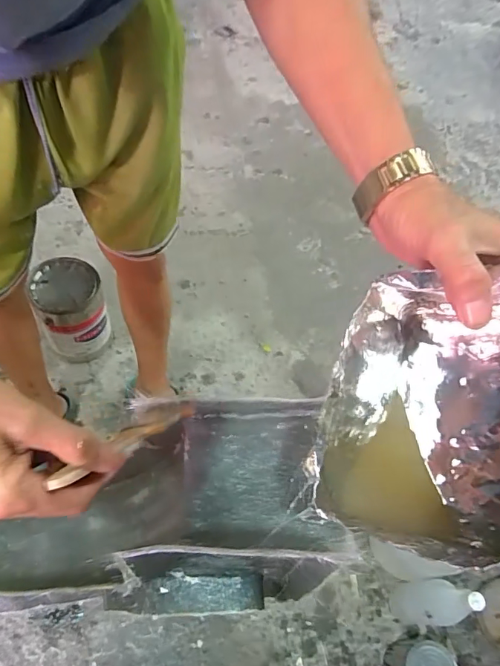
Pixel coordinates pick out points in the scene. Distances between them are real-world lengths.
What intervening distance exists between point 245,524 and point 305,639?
65.6 cm

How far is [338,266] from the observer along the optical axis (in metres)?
1.447

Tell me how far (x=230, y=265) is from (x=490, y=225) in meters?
1.141

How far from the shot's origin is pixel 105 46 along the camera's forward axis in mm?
511

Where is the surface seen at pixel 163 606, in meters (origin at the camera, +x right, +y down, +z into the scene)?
(-0.112, 0.351, 0.533)

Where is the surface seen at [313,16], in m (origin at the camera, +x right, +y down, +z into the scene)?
(0.040, -0.200, 0.333)

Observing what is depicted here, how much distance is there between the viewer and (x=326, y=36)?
0.332m

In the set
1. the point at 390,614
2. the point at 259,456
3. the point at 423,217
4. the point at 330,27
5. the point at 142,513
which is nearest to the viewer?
the point at 423,217

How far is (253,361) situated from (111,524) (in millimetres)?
681

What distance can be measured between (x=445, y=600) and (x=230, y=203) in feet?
4.122

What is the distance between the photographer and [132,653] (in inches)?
30.83

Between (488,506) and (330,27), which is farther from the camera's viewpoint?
(330,27)

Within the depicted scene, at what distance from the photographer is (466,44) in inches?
94.20

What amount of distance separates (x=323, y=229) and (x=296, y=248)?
123 mm

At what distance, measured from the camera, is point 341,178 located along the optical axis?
1.635 metres

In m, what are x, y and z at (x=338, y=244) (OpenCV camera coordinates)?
(0.274, -0.262, 1.501)

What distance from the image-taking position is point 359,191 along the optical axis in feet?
1.095

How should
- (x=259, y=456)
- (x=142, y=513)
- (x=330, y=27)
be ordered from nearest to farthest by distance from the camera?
(x=330, y=27)
(x=259, y=456)
(x=142, y=513)

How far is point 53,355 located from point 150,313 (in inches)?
15.33

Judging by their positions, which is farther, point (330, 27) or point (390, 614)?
point (390, 614)

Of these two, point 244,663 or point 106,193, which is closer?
point 106,193

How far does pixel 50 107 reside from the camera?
529 mm

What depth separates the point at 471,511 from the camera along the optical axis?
29.3 cm
